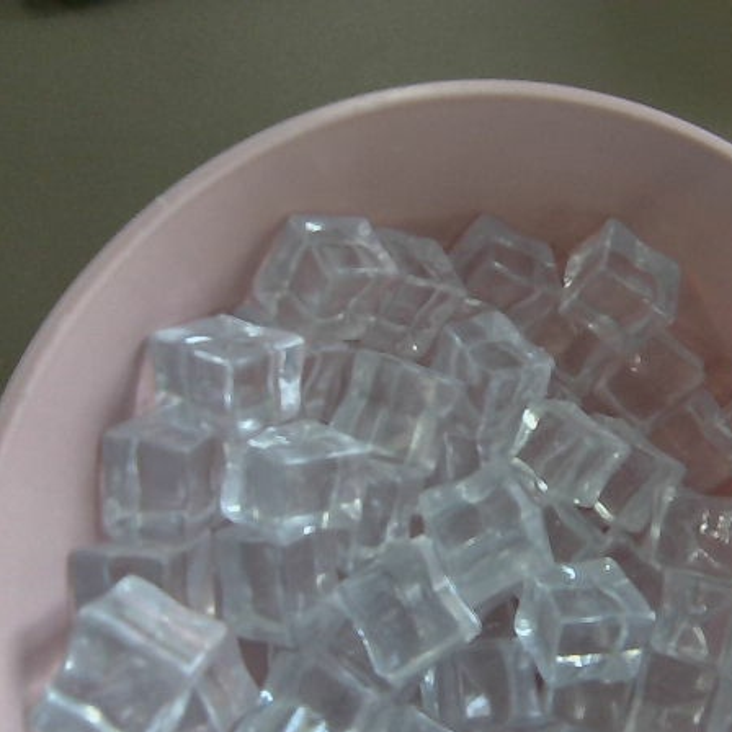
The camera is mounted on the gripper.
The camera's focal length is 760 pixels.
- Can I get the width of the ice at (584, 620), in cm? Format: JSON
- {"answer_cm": 3.2}
